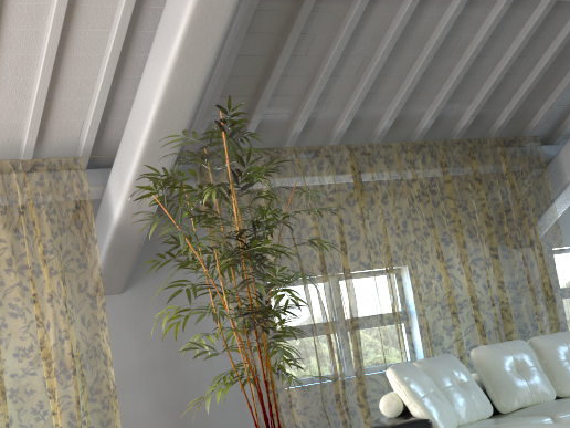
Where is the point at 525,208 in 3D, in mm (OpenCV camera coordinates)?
(3354, -72, 13809)

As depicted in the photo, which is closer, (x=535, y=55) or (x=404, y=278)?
(x=535, y=55)

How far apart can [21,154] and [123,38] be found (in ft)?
3.96

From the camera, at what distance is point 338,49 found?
7.19 metres

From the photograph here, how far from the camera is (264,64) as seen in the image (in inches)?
281

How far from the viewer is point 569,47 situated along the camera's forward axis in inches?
330

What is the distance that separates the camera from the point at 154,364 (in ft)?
25.6

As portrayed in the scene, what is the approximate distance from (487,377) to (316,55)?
8.97 feet

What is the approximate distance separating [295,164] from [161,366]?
17.7ft

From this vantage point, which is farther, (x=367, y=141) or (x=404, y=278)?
(x=404, y=278)

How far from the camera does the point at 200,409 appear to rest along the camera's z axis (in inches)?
312

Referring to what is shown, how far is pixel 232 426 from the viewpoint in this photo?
26.3 feet

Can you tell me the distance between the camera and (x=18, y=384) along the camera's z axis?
12.4m

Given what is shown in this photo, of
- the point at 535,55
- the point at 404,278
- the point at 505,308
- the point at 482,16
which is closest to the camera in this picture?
the point at 482,16

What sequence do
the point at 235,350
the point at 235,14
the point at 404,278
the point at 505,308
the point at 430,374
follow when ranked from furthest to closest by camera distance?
the point at 505,308 → the point at 404,278 → the point at 235,14 → the point at 235,350 → the point at 430,374

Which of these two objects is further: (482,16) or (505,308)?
(505,308)

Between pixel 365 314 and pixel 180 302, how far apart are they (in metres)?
4.94

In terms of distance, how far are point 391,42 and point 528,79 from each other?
1.73 metres

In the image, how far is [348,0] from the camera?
272 inches

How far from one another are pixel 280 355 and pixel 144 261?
2.62 m

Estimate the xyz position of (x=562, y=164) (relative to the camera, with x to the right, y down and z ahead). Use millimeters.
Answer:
(2557, -454, 9130)

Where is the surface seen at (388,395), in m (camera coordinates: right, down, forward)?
(0.54, 0.95, 5.11)

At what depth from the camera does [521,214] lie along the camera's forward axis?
17961 millimetres
